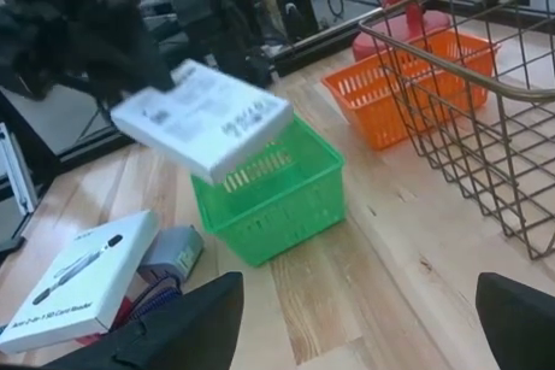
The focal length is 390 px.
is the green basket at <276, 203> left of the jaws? yes
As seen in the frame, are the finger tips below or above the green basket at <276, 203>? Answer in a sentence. In the frame, the finger tips are below the green basket at <276, 203>.
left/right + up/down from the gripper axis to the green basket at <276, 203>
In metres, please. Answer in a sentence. Aligning the claw with the green basket at <276, 203> in the gripper's frame takes 0.045 m left and 0.031 m down.
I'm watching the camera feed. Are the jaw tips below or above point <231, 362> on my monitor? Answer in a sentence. The jaw tips appear above point <231, 362> in the photo.
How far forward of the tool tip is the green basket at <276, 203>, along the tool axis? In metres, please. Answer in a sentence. Depth-wise, along the approach, the green basket at <276, 203> lies in front of the fingers by 0.169 m.
